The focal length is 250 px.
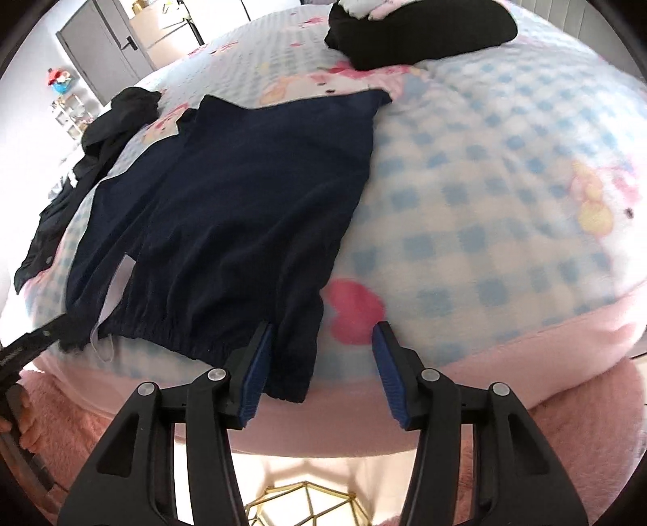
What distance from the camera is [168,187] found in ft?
0.610

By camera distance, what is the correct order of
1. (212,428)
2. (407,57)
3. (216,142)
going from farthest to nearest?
(407,57), (216,142), (212,428)

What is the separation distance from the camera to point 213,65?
471 mm

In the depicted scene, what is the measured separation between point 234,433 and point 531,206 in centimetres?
20.9

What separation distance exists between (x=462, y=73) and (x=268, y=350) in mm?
311

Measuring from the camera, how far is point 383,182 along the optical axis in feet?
0.444

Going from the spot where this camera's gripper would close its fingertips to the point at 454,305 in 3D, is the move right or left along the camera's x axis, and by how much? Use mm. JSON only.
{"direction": "right", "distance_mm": 59}

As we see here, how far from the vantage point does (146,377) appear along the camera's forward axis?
130 millimetres

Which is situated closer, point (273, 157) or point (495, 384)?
point (495, 384)

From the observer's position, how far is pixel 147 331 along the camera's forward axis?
0.430 feet

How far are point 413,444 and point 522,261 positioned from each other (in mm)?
102

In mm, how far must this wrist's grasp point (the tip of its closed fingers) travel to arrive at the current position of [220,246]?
76

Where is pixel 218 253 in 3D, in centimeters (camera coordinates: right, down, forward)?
(-6.0, -0.6, 13.5)

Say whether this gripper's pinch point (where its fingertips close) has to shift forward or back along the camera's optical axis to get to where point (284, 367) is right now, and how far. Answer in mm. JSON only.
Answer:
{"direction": "back", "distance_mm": 23}

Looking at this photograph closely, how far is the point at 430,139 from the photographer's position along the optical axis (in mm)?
142

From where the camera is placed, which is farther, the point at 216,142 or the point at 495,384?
the point at 216,142

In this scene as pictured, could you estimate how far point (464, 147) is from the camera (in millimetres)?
131

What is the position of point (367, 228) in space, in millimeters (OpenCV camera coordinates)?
(23, -18, 126)

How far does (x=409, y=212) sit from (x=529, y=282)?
0.074m

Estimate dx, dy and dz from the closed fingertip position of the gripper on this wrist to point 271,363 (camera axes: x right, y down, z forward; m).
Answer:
(-0.024, 0.009, -0.024)

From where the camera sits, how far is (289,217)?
0.131 m

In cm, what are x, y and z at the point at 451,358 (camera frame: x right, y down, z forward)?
(5.6, 4.2, 9.3)

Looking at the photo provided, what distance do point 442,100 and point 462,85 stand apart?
0.049m

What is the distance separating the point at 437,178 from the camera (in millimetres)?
127

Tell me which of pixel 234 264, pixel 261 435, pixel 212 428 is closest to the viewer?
pixel 212 428

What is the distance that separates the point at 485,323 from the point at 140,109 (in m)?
0.664

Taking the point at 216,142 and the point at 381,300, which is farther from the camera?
the point at 216,142
